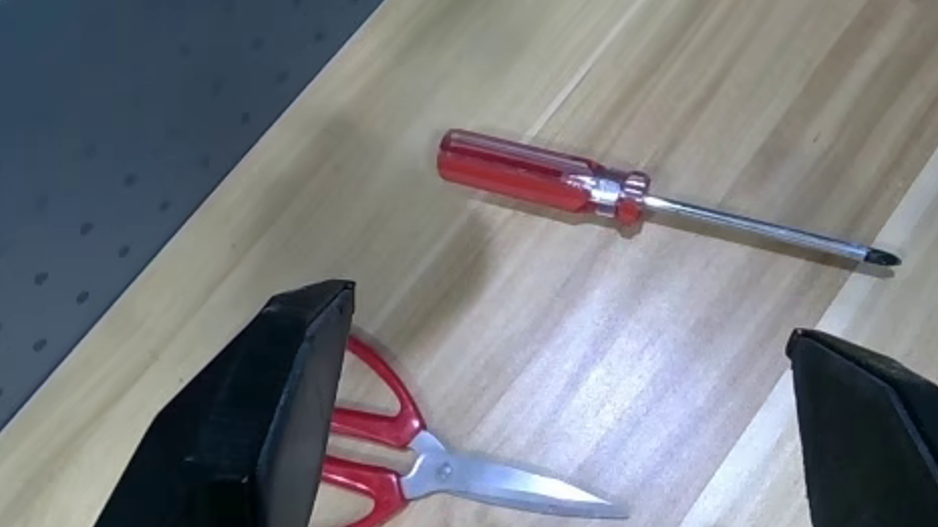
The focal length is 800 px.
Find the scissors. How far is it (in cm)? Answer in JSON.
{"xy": [439, 471], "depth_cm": 30.1}
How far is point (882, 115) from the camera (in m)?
0.31
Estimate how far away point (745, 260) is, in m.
0.30
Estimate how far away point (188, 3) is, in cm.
27.2
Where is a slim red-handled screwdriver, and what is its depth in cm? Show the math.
Pixel: (556, 180)
Edges: (440, 153), (899, 259)
Apparent span = sqrt((899 - 440)^2 + (259 - 153)^2) = 471 px
Real span: about 18.0 cm
Depth = focal length * real span / apparent span = 800 * 18.0 / 471 = 30.6 cm
